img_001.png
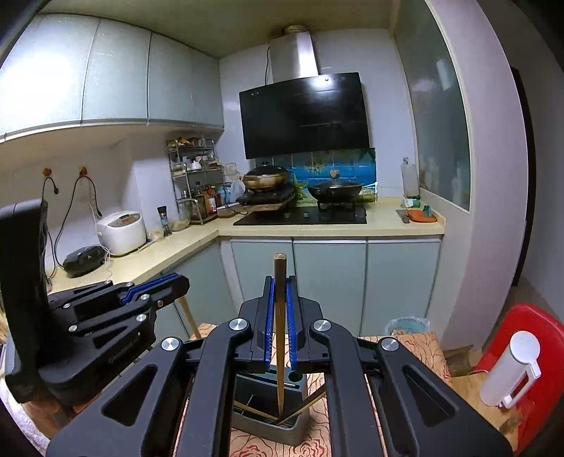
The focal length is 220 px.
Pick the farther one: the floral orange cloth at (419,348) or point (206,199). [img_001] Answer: point (206,199)
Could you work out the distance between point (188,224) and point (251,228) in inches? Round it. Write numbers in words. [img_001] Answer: nineteen inches
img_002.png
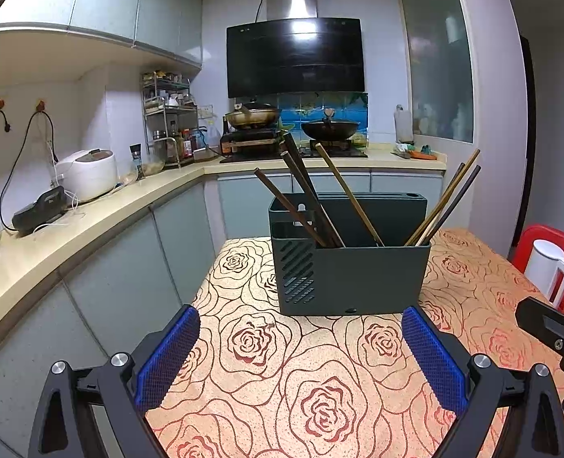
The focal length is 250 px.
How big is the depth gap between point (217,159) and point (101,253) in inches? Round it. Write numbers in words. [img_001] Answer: twenty-eight inches
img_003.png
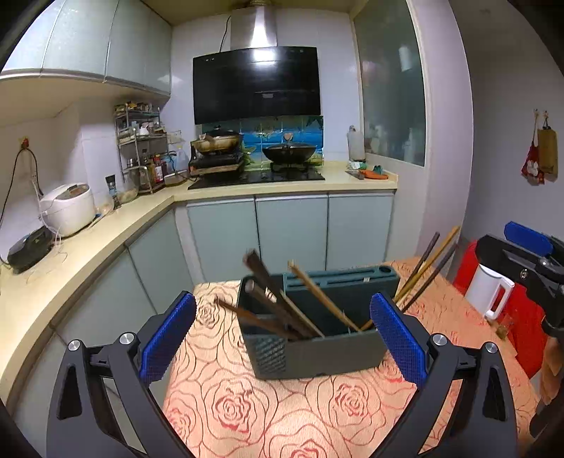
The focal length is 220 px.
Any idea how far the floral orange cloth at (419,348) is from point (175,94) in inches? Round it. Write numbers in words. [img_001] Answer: sixty-five inches
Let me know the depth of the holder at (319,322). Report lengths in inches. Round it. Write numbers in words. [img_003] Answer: eleven inches
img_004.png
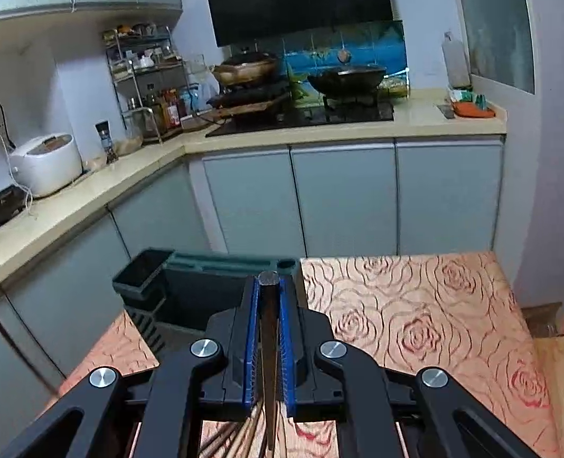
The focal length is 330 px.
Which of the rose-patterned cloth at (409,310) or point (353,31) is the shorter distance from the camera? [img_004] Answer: the rose-patterned cloth at (409,310)
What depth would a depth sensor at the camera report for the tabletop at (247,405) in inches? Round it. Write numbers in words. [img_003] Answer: ten inches
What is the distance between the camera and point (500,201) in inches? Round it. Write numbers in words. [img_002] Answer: thirty inches
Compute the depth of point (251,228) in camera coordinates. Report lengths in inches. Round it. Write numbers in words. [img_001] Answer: forty-five inches
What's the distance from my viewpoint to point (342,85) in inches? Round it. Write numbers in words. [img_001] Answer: forty-four inches
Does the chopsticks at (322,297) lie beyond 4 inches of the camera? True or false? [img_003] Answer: true
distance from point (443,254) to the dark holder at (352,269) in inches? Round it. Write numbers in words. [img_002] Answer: twelve inches
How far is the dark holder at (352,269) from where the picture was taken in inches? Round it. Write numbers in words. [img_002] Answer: twelve inches
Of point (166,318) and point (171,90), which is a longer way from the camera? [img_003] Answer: point (171,90)
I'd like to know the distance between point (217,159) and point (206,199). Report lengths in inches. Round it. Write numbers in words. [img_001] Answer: thirteen inches
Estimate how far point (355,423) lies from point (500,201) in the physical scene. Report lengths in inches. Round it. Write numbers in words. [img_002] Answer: forty-three inches
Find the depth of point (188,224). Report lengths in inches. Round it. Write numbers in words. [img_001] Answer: fifty-three inches
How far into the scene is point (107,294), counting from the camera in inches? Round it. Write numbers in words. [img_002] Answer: twenty-two inches
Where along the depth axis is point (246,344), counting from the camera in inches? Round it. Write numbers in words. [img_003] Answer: ten inches
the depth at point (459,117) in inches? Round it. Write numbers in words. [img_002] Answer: thirty-three inches
